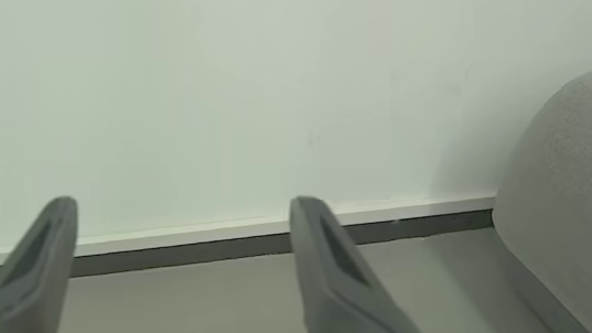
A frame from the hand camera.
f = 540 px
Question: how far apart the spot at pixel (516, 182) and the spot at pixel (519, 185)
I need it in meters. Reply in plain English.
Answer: Around 0.007 m.

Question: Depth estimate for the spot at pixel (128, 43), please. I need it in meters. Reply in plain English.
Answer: Depth: 0.661 m.

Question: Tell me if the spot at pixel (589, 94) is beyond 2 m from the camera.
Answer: No

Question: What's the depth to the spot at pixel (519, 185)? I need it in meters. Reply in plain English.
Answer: Somewhere near 0.740 m.

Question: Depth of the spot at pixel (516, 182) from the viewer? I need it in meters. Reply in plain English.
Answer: Approximately 0.745 m.

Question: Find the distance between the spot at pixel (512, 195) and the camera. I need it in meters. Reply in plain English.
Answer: Roughly 0.749 m.

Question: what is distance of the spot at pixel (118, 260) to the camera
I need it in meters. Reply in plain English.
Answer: About 0.750 m from the camera.

